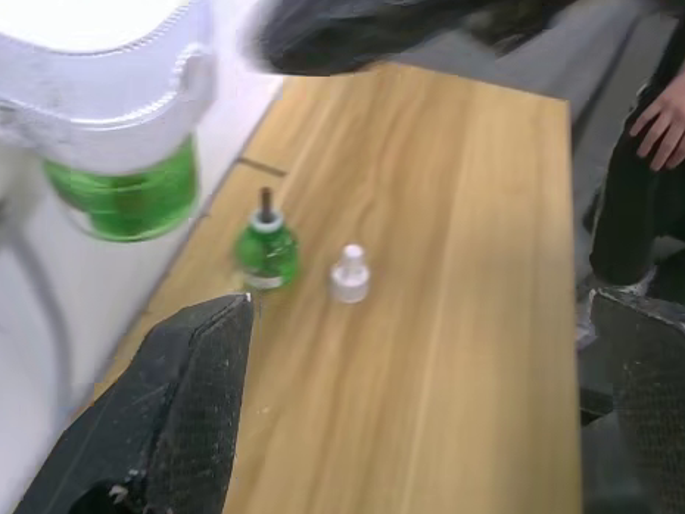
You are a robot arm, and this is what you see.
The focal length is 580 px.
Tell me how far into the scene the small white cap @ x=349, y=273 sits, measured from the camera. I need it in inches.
15.4 inches.

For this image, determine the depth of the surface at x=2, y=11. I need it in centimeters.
13.4 centimeters.

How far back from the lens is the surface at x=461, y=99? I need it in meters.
0.605 meters.

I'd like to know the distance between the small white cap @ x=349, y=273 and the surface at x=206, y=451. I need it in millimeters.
317 millimeters.

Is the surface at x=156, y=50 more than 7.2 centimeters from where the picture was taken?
Yes.

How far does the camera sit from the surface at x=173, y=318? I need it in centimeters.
8.4 centimeters.

